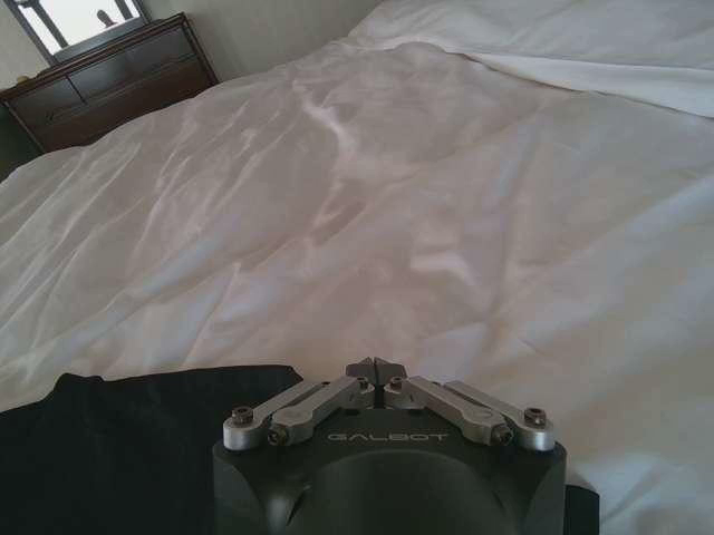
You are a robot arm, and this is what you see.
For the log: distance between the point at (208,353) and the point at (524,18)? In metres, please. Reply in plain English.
The straight-line distance between the point at (208,353) and the point at (524,18) is 0.555 metres.

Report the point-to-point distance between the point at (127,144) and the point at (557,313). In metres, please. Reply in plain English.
Taking depth into account, the point at (127,144) and the point at (557,313) are 1.054 metres apart.

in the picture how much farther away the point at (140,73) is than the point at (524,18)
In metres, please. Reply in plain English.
The front-to-back separation from the point at (524,18) back to the point at (140,73) is 1.945 metres.

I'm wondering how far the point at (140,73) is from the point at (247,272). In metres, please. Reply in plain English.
The vector from the point at (247,272) to the point at (140,73) has a length of 2.670 metres.

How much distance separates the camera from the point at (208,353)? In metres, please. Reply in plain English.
From the viewpoint of this photo, the point at (208,353) is 0.307 metres away.

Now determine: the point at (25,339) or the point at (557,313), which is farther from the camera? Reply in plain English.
Out of the point at (25,339) and the point at (557,313), the one further from the camera is the point at (25,339).

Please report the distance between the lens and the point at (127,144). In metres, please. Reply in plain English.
The camera's distance to the point at (127,144) comes out to 1.014 metres.

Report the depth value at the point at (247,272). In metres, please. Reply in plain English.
Measured from the camera, the point at (247,272) is 0.366 metres away.

